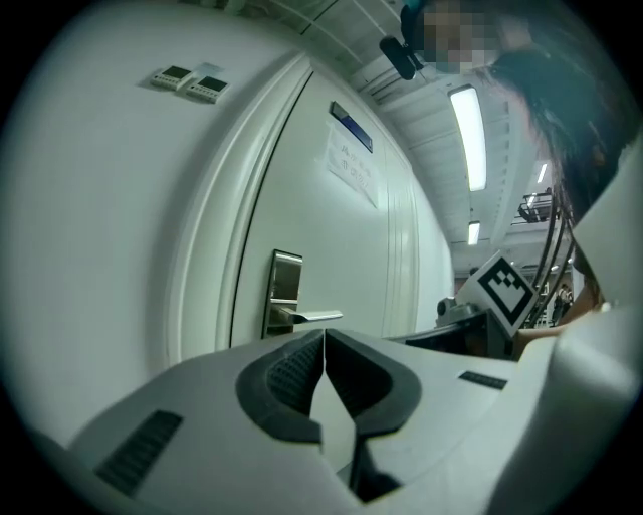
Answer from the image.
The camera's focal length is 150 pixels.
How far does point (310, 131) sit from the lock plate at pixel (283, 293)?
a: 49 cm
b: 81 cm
a
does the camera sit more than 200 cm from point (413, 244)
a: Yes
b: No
b
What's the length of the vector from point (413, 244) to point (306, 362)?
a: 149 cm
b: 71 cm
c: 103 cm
c
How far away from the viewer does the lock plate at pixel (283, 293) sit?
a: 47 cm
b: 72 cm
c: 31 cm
c
